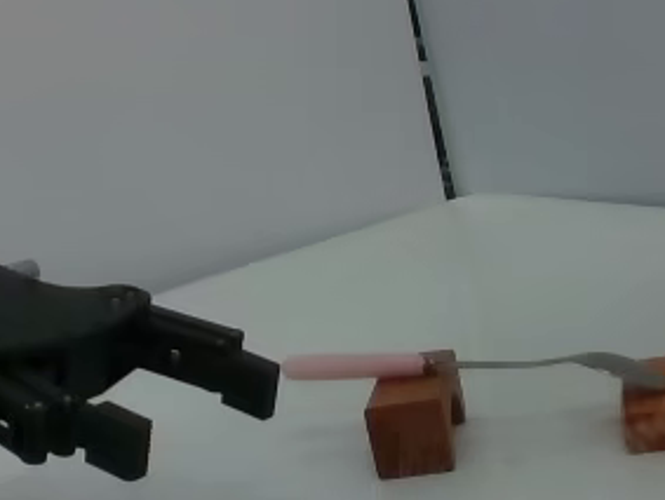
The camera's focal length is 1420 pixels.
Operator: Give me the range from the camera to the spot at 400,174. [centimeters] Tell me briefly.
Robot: 102 cm.
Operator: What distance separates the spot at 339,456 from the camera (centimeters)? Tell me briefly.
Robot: Approximately 58 cm.
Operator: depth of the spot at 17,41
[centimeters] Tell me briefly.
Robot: Maybe 91 cm.
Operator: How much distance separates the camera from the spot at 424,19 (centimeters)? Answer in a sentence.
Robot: I'd say 101 cm.
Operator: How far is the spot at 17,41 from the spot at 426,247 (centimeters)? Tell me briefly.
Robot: Somewhere around 29 cm.
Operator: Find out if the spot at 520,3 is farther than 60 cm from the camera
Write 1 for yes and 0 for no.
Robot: 1
